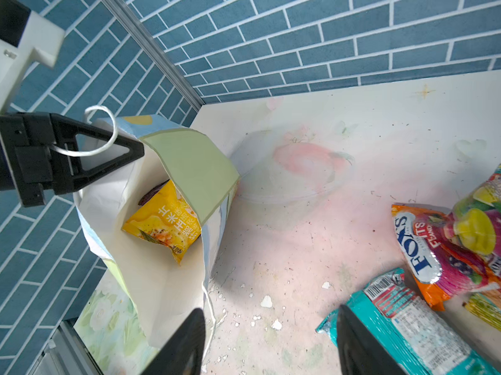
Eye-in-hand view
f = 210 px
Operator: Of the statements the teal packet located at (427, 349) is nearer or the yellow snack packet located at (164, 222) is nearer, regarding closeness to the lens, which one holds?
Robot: the teal packet is nearer
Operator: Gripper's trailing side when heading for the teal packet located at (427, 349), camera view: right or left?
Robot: left
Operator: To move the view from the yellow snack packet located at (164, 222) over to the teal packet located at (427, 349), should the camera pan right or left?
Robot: right
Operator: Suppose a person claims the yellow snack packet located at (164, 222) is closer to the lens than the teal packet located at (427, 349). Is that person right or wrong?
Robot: wrong
